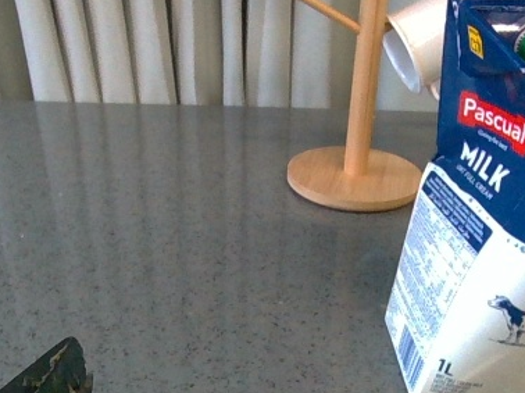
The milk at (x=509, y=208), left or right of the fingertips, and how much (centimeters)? Best guess: 9.6 centimeters right.
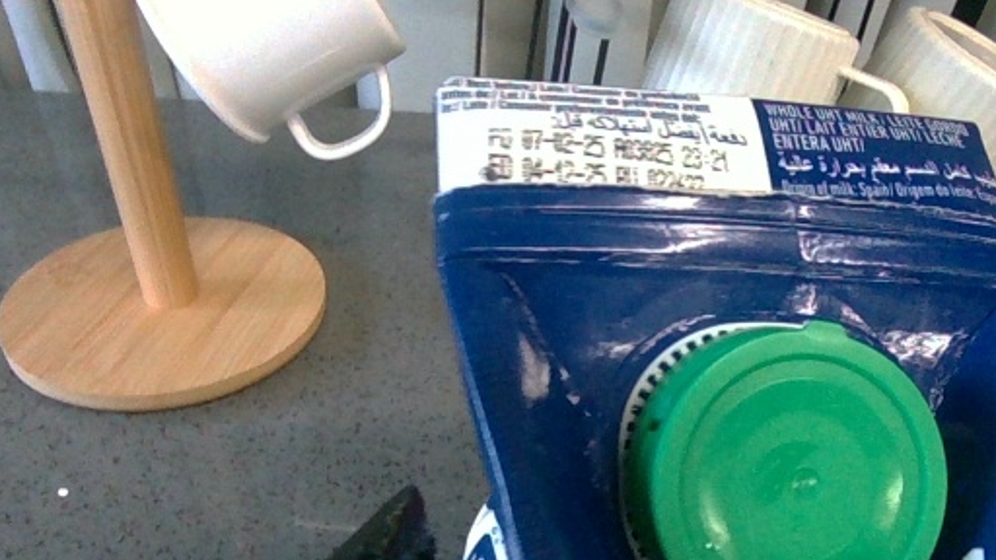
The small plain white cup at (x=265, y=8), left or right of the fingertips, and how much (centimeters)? Best guess: 11.3 centimeters left.
